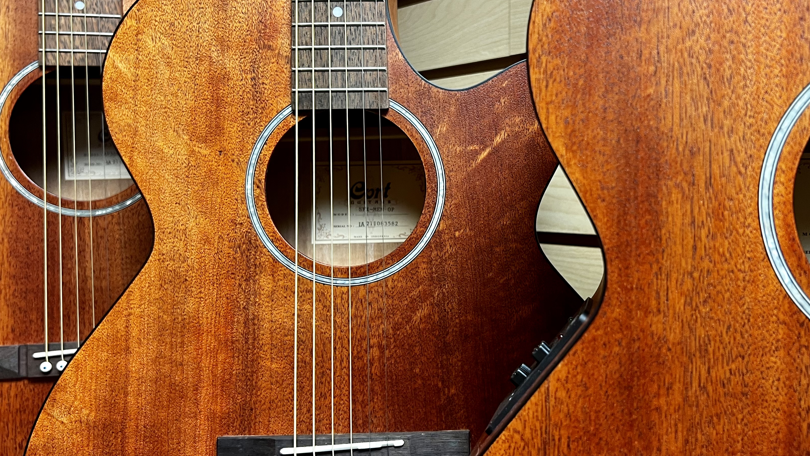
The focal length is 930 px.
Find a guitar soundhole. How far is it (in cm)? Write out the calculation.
Location: (355, 191)
Opposite edges: (267, 187), (424, 187)
Size in the image = 424 - 267 = 157 px
Actual size ≈ 9.9 cm
Distance from the camera = focal length · actual size / size in the image = 930 · 9.9 / 157 = 58.6 cm
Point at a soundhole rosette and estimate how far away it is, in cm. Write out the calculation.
Location: (335, 278)
Opposite edges: (245, 205), (443, 202)
Size in the image = √((443 - 245)² + (205 - 202)²) = 198 px
Actual size ≈ 11.3 cm
Distance from the camera = focal length · actual size / size in the image = 930 · 11.3 / 198 = 53.1 cm
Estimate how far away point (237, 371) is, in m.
0.52
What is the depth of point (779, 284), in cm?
39.2
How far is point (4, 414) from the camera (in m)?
0.62
